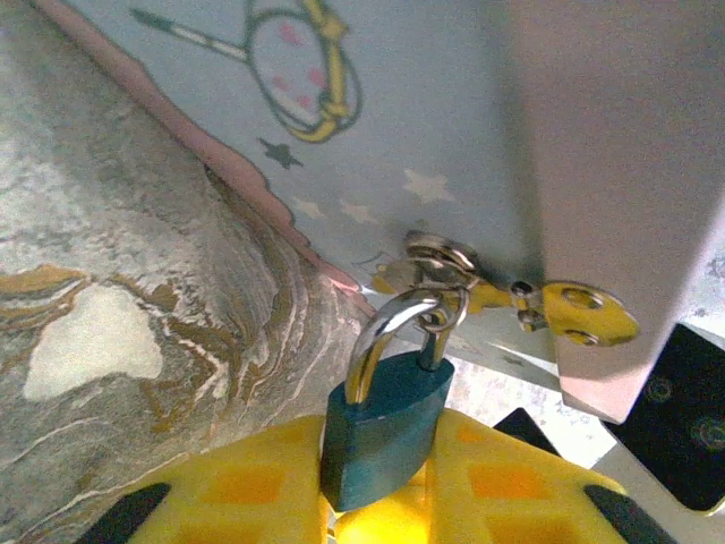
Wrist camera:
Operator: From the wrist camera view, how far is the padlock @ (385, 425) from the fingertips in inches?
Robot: 0.9 inches
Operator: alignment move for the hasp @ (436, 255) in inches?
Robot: 0.3 inches right, 1.8 inches up
